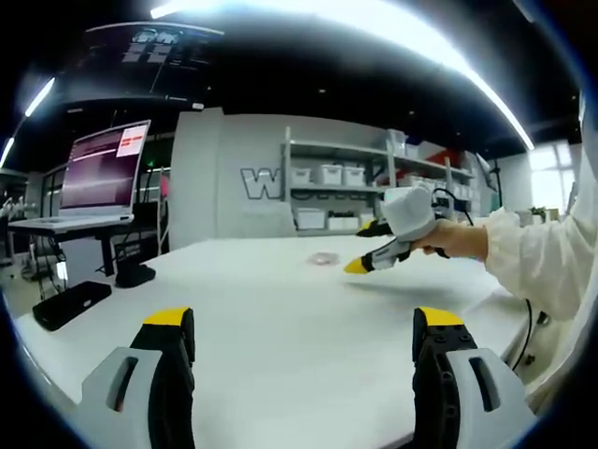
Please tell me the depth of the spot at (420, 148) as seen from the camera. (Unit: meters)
That's 3.875 m.
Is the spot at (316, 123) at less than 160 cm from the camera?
No.
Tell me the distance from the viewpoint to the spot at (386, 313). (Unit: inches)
That's 8.5 in.
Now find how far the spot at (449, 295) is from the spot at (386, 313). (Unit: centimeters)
Roughly 12.6 cm in a straight line.
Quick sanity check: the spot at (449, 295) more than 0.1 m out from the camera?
Yes.
